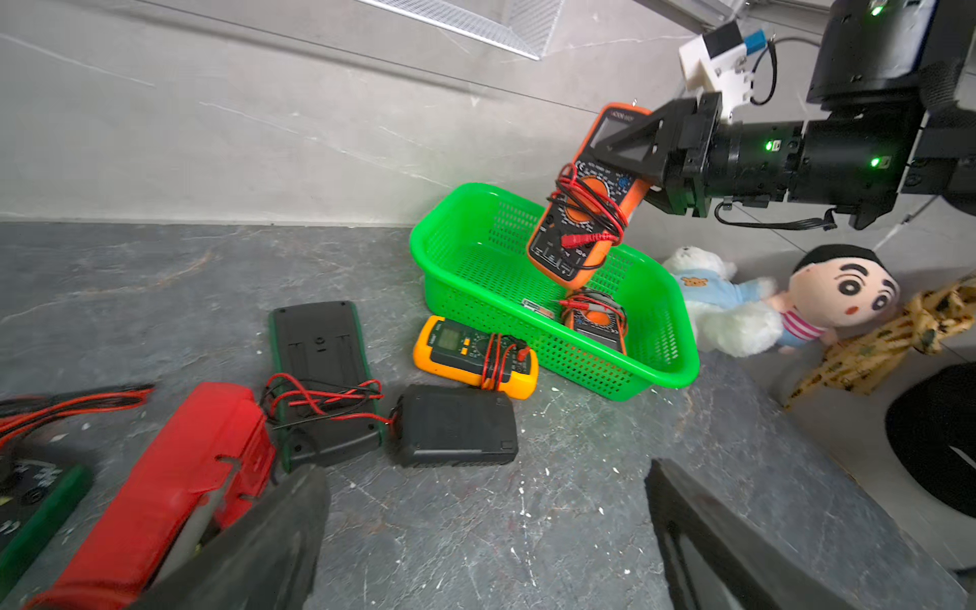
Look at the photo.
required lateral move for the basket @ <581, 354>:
right
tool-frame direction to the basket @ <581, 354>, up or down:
down
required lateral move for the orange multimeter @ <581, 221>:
right
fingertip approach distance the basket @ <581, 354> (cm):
26.5
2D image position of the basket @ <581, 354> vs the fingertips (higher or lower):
higher
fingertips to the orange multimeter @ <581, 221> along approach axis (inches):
10.8
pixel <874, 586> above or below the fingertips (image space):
below
